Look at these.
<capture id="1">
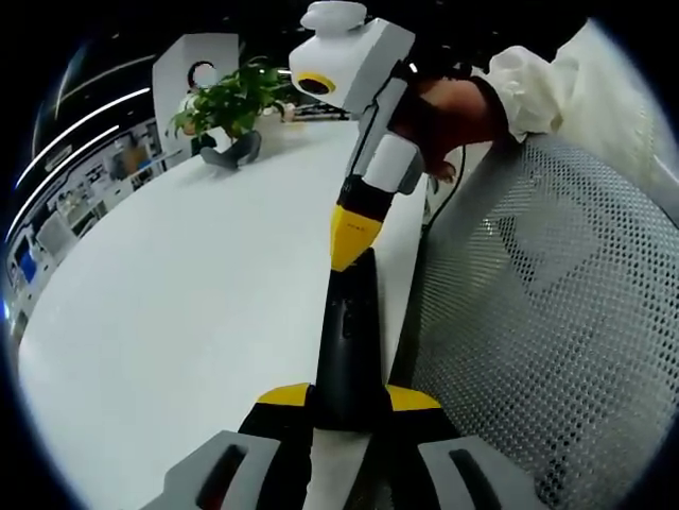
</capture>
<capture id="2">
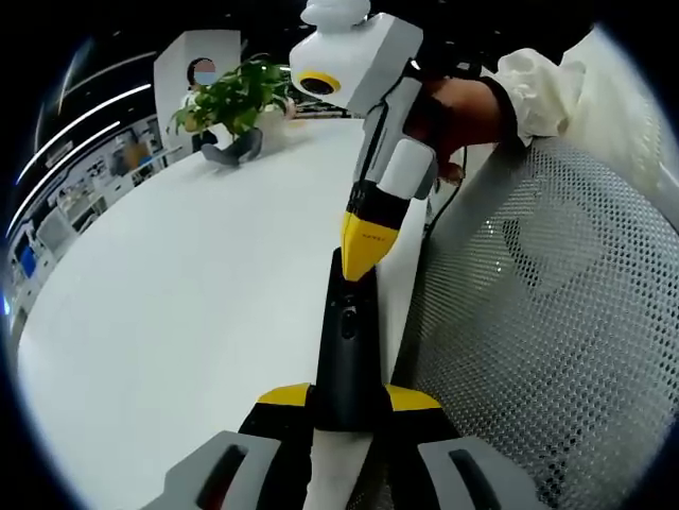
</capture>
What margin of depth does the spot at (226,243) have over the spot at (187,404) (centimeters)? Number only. 12.8
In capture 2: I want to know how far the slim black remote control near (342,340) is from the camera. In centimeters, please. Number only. 13.6
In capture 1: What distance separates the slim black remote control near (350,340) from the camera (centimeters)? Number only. 12.7
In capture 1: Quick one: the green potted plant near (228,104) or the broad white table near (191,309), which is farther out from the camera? green potted plant
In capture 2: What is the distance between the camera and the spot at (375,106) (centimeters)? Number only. 13.1
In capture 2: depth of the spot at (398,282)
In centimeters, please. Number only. 18.9
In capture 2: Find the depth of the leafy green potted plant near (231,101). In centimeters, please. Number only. 41.0
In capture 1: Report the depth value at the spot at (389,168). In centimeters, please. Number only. 11.3
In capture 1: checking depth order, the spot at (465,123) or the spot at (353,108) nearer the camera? spot at (465,123)
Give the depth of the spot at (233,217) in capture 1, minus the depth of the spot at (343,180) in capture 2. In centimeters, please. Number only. -7.0
